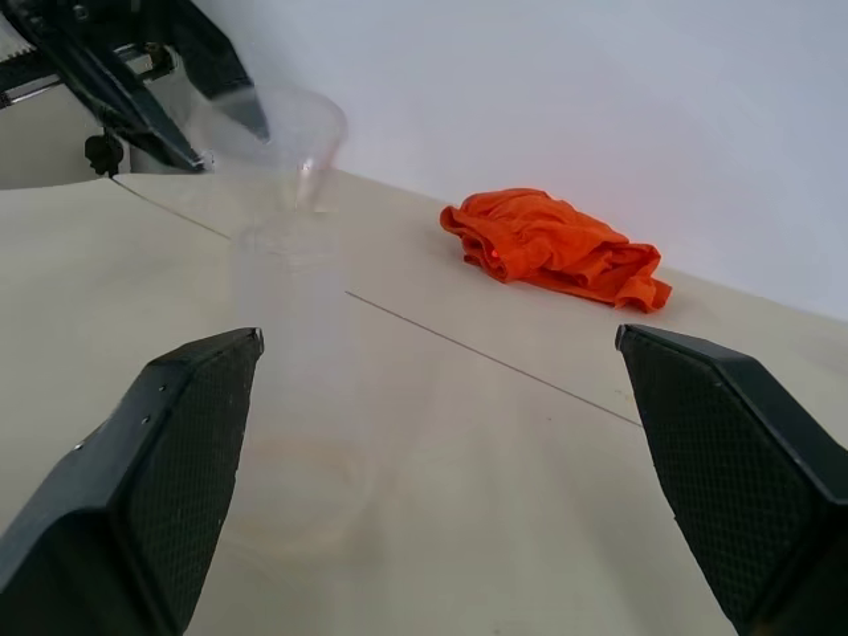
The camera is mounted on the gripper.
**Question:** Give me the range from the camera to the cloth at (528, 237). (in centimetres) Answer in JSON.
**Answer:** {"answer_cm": 56.9}

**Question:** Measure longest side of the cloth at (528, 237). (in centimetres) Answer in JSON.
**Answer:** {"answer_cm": 25.2}

